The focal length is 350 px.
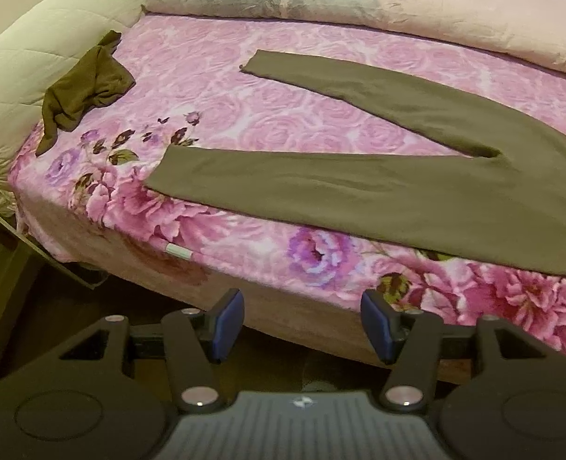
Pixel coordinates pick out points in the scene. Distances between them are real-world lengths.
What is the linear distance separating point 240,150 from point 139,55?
590mm

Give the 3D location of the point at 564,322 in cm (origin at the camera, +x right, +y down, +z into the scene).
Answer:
(42.4, 14.8, 39.1)

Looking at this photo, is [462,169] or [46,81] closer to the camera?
[462,169]

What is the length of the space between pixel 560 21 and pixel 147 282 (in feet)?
4.393

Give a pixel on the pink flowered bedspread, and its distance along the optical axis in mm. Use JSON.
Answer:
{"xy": [262, 100], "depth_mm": 715}

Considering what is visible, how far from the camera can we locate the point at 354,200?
55.1 centimetres

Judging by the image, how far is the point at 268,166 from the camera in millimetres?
610

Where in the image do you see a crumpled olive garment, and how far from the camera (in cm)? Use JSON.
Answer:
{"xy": [85, 86], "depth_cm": 73.8}

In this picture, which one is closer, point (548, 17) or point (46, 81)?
point (548, 17)

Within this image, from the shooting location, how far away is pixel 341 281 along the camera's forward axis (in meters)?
0.487

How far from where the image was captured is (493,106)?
24.86 inches

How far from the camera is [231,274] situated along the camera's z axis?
53.2cm

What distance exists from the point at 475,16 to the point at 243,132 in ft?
2.268

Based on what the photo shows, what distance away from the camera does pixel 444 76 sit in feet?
2.306

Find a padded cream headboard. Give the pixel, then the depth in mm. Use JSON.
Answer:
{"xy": [29, 35], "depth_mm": 750}

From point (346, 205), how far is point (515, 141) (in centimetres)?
39.2

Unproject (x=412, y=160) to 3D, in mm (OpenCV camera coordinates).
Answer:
(228, -121, 579)

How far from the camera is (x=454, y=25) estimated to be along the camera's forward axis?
71.8 centimetres

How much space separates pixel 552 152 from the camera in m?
0.551
